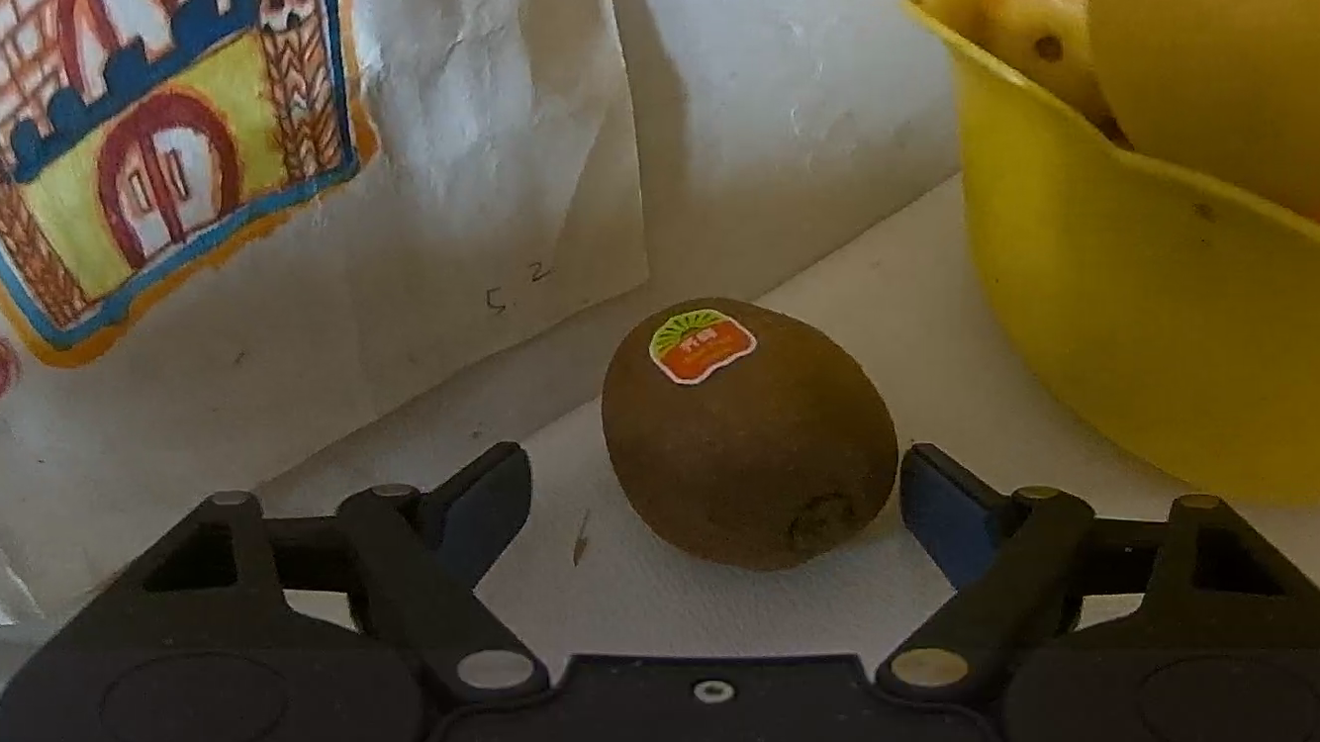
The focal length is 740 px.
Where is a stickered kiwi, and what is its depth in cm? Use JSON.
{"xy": [751, 434], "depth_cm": 12.9}
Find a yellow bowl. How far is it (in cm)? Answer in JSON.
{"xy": [1201, 348], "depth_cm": 10.6}
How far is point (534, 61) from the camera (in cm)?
14.1
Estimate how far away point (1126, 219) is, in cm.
10.2
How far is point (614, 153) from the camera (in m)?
0.17
